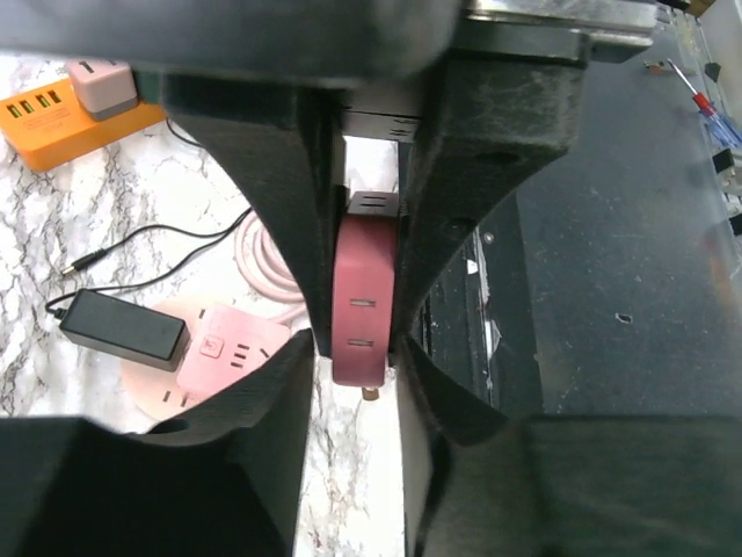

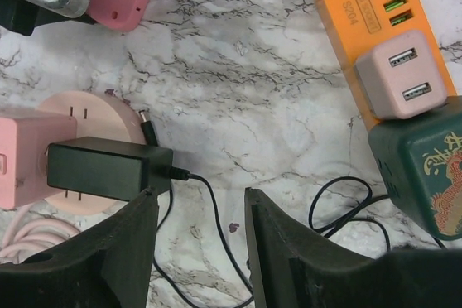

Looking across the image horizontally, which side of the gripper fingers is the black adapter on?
Left
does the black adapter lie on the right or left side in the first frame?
Left
